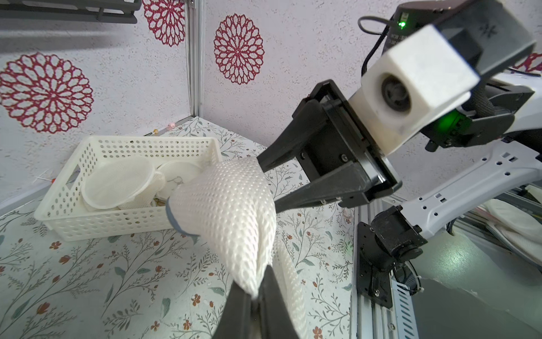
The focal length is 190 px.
The actual distance between the spot at <309, 166> and the spot at <77, 282> is close to 43cm.
From the lens, the spot at <50, 90> is about 43cm away.
The camera is separated from the spot at <354, 160> by 14cm.
In this image, the depth of the spot at <309, 166> is roughly 18cm.
The range from the camera to the spot at <175, 161> is 59cm.
In this image, the depth of the spot at <163, 21> is roughly 60cm.
Looking at the spot at <409, 82> and the spot at <77, 282>, the camera sits closer to the spot at <409, 82>.
